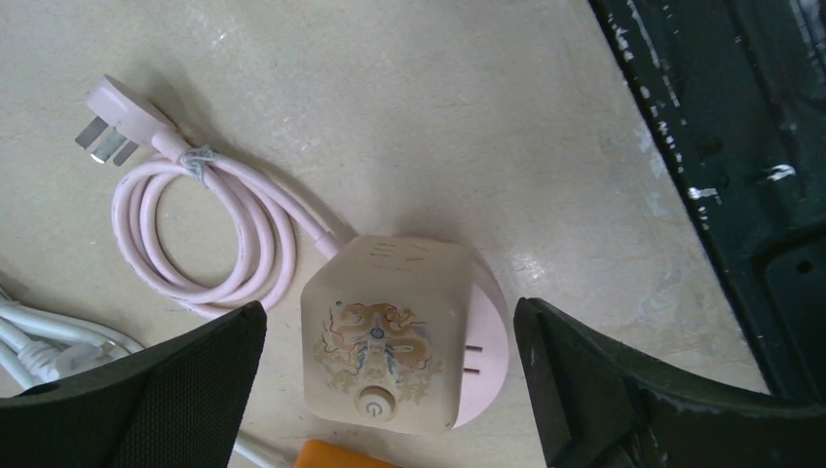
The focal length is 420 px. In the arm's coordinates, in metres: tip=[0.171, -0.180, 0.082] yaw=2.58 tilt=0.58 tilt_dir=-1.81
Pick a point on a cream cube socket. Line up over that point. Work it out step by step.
Cream cube socket: at (405, 335)
Going straight down, the gripper lands at: (396, 306)
Gap right in the picture: about 0.007 m
Gap up in the picture: about -0.002 m
Picture right, in the arm's axes = (cos(yaw), sin(yaw)) = (cos(2.58), sin(2.58)) = (-0.846, 0.533)
Picture up, in the arm's axes = (-sin(yaw), cos(yaw)) = (-0.533, -0.846)
Move = gap right * picture right + gap up * picture up = 0.007 * (-0.846, 0.533) + (-0.002) * (-0.533, -0.846) = (-0.005, 0.005) m
New position = tip + move = (0.171, -0.180) + (-0.005, 0.005) = (0.166, -0.175) m
Distance to move = sqrt((-0.005)^2 + 0.005^2) = 0.007 m
Lined up before the move (within 0.02 m)? 0.007 < 0.02, so yes
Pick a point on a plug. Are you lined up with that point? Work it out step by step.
Plug: at (128, 112)
Going straight down, the gripper lands at: (396, 306)
Gap right in the picture: about -0.133 m
Gap up in the picture: about 0.064 m
Picture right, in the arm's axes = (cos(yaw), sin(yaw)) = (cos(2.58), sin(2.58)) = (-0.846, 0.533)
Picture up, in the arm's axes = (-sin(yaw), cos(yaw)) = (-0.533, -0.846)
Move = gap right * picture right + gap up * picture up = -0.133 * (-0.846, 0.533) + 0.064 * (-0.533, -0.846) = (0.078, -0.125) m
New position = tip + move = (0.171, -0.180) + (0.078, -0.125) = (0.249, -0.305) m
Distance to move = sqrt(0.078^2 + (-0.125)^2) = 0.147 m
Lined up (within 0.02 m)? 0.147 >= 0.02, so no
